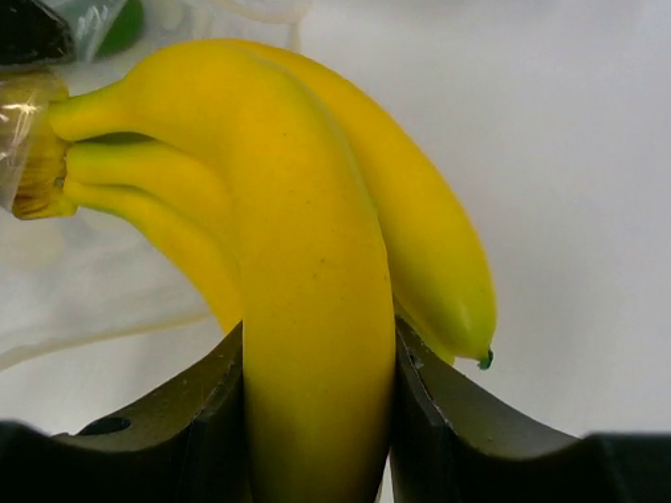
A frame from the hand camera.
Q: Say which is nearer to the lens: the spot at [577, 267] or the spot at [367, 133].
A: spot at [367, 133]
Q: Tell me the distance between the spot at [123, 158] and the spot at [639, 52]. Answer in centimeters. Round it. Number only.
A: 30
Q: The spot at [639, 52] or the spot at [123, 158]: which one is farther away from the camera?
A: spot at [639, 52]
Q: Judging from the image, how far is the spot at [577, 267] from the spot at [512, 388] in centimeters? Round it. Number only.
A: 7
